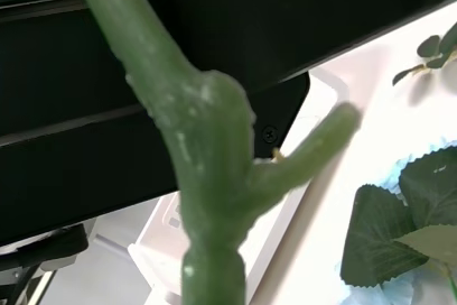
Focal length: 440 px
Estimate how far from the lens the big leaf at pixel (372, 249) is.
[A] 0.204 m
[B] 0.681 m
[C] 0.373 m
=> [C]
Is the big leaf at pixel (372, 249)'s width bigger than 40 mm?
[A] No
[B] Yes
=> [B]
